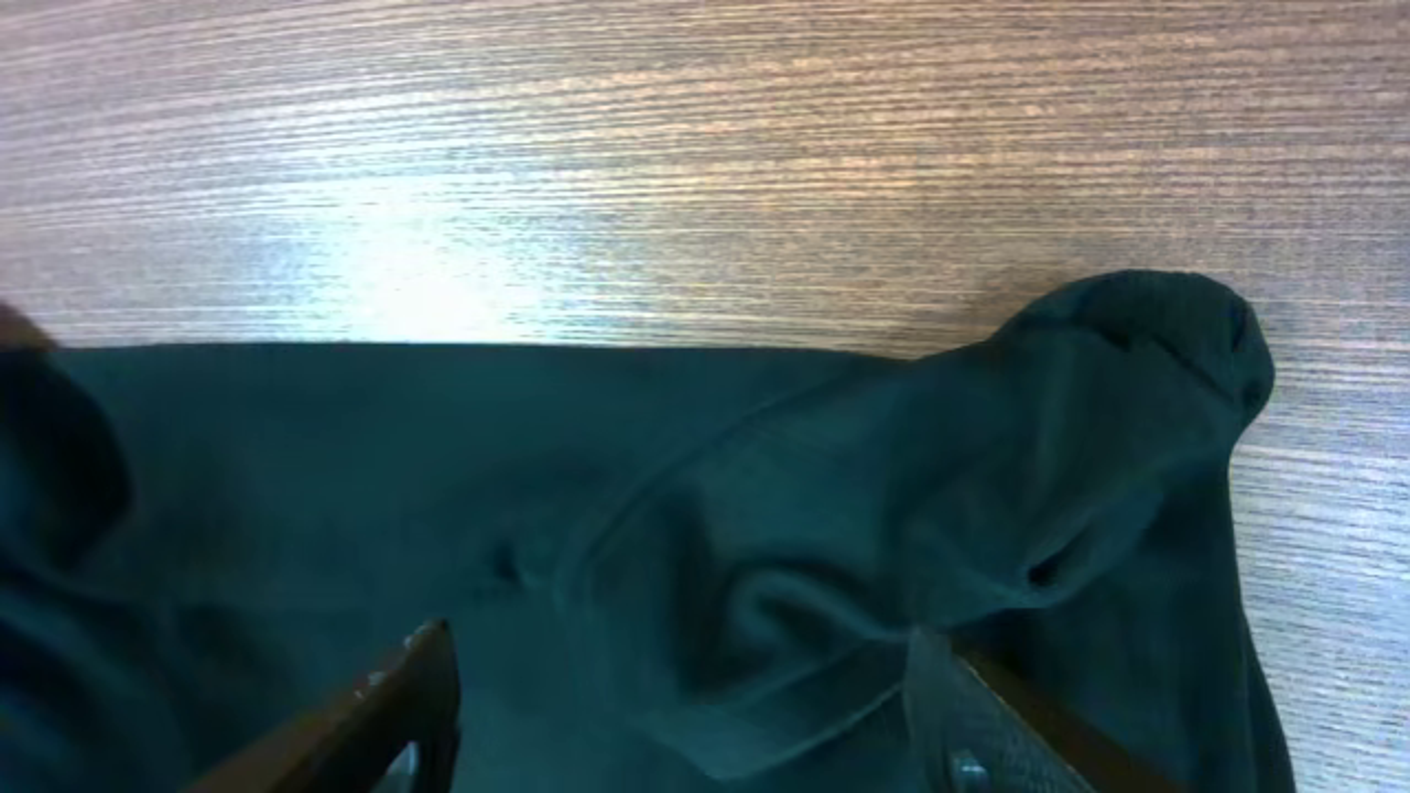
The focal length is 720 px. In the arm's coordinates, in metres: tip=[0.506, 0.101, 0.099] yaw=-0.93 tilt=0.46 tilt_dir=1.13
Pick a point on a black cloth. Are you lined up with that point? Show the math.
Black cloth: at (684, 525)
Going straight down, the gripper lands at: (785, 516)
Error right in the image: about -0.029 m
Error up in the image: about -0.005 m
Image right, in the arm's axes = (cos(yaw), sin(yaw)) = (cos(-0.93), sin(-0.93)) = (0.598, -0.802)
Image up, in the arm's axes = (-sin(yaw), cos(yaw)) = (0.802, 0.598)
Move = error right * image right + error up * image up = -0.029 * (0.598, -0.802) + (-0.005) * (0.802, 0.598) = (-0.021, 0.020) m
New position = tip + move = (0.506, 0.101) + (-0.021, 0.020) = (0.485, 0.121) m
Distance to move = sqrt((-0.021)^2 + 0.020^2) = 0.029 m
Lined up (within 0.02 m)? 0.029 >= 0.02, so no
